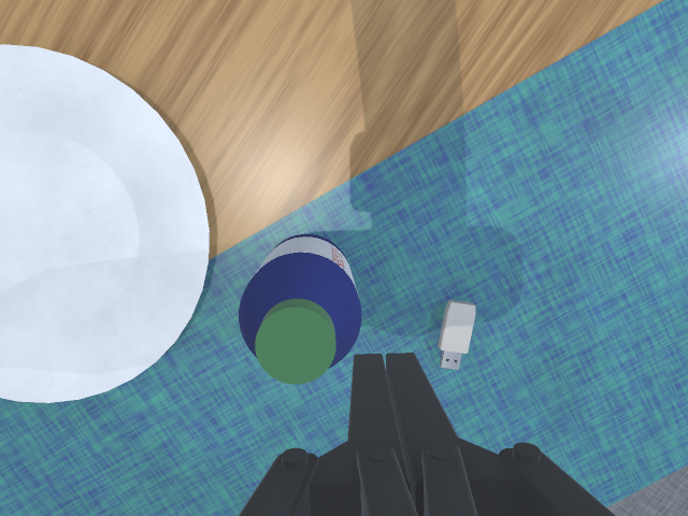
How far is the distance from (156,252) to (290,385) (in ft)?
0.39

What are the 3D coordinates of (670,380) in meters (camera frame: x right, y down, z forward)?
(0.220, 0.082, 0.324)

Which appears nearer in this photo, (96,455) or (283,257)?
(283,257)

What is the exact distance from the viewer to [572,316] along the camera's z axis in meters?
0.31

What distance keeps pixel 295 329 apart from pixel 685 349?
0.939 feet

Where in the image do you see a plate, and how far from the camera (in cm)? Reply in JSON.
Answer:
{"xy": [89, 230], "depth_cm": 28.7}

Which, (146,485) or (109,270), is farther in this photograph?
(146,485)

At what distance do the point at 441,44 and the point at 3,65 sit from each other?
0.24 m

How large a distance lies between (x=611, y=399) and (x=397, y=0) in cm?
29.0

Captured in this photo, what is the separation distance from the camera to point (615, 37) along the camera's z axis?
0.937ft

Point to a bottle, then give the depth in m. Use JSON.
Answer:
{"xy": [301, 310], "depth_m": 0.176}

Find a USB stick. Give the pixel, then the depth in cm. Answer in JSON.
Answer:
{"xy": [456, 332], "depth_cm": 30.4}

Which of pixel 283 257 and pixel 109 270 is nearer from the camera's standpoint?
pixel 283 257

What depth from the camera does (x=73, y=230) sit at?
0.29 meters

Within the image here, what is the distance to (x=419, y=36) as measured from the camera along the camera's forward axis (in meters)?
0.28

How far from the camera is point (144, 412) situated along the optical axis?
1.022 ft

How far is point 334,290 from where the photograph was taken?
203 millimetres

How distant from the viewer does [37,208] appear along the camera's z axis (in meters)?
0.28

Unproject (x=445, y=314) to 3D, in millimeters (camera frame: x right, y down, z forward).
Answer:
(64, 36, 305)

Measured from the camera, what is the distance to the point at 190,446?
0.32 m
